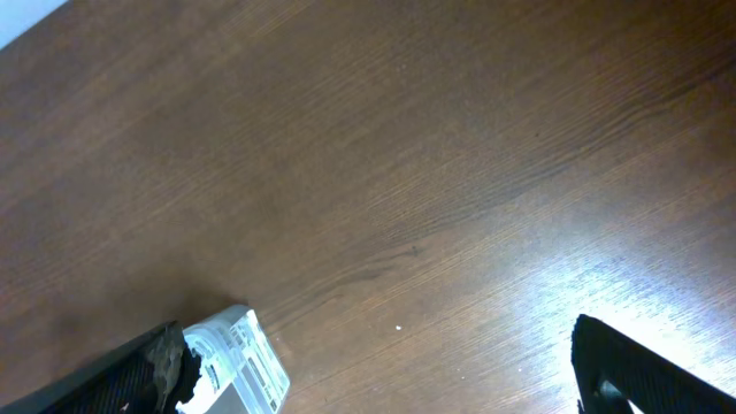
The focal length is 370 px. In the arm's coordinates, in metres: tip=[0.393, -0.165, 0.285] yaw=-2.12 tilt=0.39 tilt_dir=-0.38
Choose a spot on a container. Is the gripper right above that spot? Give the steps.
Container: pixel (242, 386)
Going straight down, the gripper lands at: (385, 225)
Gap right in the image ≈ -0.118 m
Gap up in the image ≈ -0.129 m
Image right, in the arm's axes = (cos(yaw), sin(yaw)) = (cos(-2.12), sin(-2.12)) = (-0.522, -0.853)
Image up, in the arm's axes = (-sin(yaw), cos(yaw)) = (0.853, -0.522)
Move = gap right * image right + gap up * image up = -0.118 * (-0.522, -0.853) + (-0.129) * (0.853, -0.522) = (-0.048, 0.168) m
Goal = tip + move = (0.393, -0.165) + (-0.048, 0.168) = (0.345, 0.003) m
Distance to move = sqrt((-0.048)^2 + 0.168^2) = 0.175 m
Lined up (within 0.02 m)? 0.175 >= 0.02, so no
